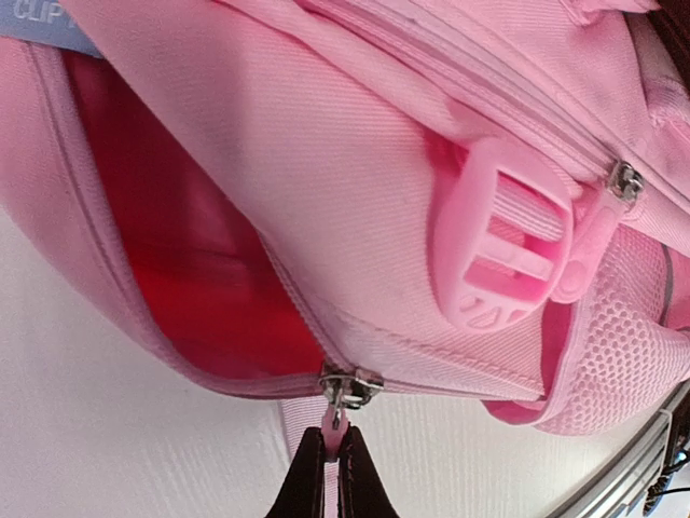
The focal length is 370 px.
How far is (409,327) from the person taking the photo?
0.287ft

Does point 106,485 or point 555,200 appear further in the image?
point 106,485

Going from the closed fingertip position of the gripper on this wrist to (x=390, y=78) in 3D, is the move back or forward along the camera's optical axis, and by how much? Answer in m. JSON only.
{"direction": "back", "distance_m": 0.021}

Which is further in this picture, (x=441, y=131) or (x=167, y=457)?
(x=167, y=457)

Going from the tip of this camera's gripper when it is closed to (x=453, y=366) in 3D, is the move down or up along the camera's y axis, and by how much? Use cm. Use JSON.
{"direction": "up", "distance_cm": 2.2}

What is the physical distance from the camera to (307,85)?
72 millimetres

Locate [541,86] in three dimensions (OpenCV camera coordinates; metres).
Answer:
(0.051, -0.041, 0.075)

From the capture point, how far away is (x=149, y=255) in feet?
0.395

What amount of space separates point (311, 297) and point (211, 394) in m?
0.072

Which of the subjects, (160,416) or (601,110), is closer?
(601,110)

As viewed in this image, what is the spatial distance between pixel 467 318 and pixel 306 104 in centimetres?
6.2

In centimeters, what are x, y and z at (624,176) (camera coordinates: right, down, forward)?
(8.5, -2.2, 8.3)

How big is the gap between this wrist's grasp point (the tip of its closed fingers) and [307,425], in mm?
50

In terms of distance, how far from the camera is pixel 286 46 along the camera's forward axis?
6.9 cm

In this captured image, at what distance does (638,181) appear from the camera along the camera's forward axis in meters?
0.083

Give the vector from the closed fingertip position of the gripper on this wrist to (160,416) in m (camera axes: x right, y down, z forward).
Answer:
(-0.068, 0.011, 0.027)

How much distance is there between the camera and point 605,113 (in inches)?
3.15

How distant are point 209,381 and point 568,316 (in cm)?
11.3

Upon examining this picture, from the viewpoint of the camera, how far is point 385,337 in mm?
88

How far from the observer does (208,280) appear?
0.404 ft

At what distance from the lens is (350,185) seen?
0.257 ft

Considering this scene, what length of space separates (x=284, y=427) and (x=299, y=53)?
0.132 meters

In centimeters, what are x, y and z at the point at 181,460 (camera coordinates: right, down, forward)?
(-6.2, 8.3, 12.2)

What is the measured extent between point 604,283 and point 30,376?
21.2 centimetres
